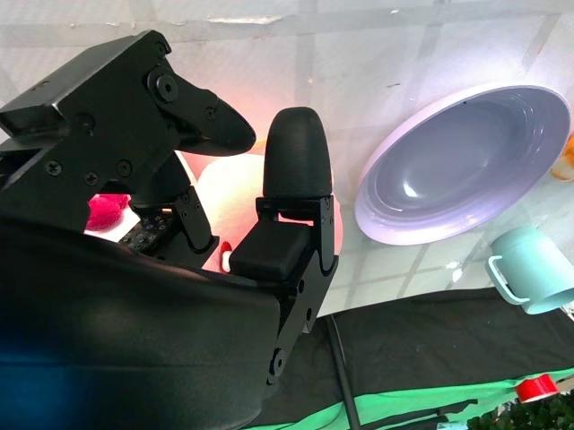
Between the red roll at (537, 387) and the surface at (447, 59), which is further from where the shot was taken? the red roll at (537, 387)
Depth-wise, the surface at (490, 97) or the surface at (530, 176): which comes first? the surface at (490, 97)
Please tell me the depth of the surface at (424, 178) as seen from the camera. Round it. 0.34 m
Of the surface at (463, 286) and the surface at (405, 73), which lies nearer to the camera? the surface at (405, 73)
How far away from the viewer does the surface at (436, 179) sit? Round it. 0.35 m
Next, the distance between the surface at (530, 176) and the red roll at (537, 387). Round it. 0.83 m
